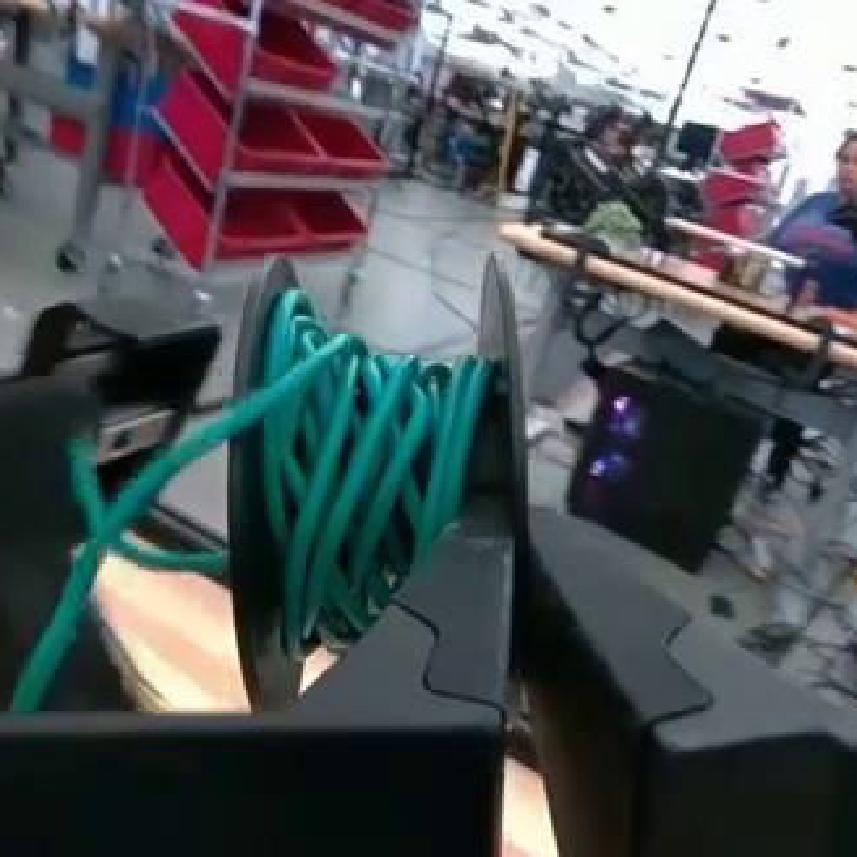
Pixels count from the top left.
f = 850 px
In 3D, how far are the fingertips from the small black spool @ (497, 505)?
10 mm

